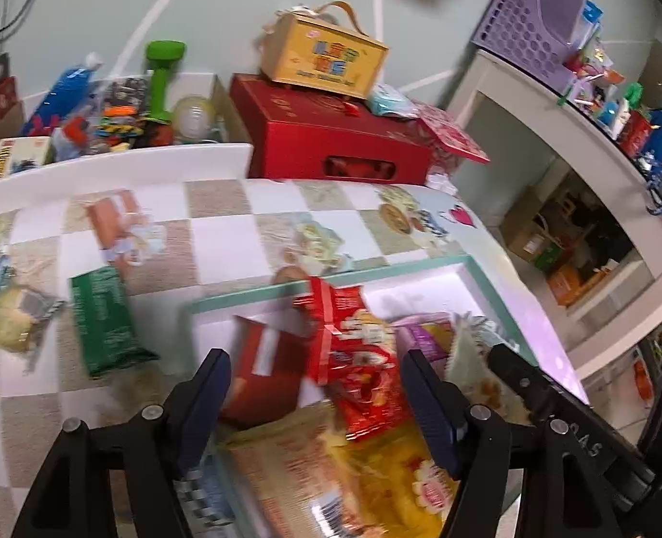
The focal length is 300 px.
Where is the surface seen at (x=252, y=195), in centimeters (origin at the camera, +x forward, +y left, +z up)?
(28.9, 7.9, 7.6)

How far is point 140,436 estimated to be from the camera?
56mm

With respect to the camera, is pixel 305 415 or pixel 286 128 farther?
pixel 286 128

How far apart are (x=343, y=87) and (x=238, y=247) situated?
424 mm

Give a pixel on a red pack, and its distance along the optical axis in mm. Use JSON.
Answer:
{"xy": [267, 365], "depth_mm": 171}

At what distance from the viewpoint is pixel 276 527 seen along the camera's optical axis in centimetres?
10.4

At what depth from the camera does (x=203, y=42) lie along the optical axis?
38.6 cm

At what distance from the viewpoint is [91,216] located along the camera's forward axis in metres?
0.196

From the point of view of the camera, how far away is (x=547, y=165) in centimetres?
133.7

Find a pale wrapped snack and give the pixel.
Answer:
(14, 322)

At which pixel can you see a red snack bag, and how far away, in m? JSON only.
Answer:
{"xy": [359, 360], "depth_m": 0.147}

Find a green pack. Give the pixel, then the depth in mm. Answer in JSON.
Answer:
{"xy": [103, 322], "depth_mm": 145}

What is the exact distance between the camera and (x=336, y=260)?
0.285m

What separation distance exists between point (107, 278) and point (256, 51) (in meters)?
0.515

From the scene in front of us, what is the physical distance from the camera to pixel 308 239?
28.7 cm

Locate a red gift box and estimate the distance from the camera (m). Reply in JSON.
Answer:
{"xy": [335, 149], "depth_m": 0.414}

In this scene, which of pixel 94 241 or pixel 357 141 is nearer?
pixel 94 241

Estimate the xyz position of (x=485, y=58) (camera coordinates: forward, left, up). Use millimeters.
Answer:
(540, -404, 541)

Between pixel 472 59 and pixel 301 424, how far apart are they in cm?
94.2

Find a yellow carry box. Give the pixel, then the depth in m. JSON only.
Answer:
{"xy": [323, 59], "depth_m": 0.431}

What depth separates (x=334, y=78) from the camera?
472 mm

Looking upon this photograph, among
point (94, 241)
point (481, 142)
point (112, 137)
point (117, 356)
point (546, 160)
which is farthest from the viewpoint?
point (546, 160)

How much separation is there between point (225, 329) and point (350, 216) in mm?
191
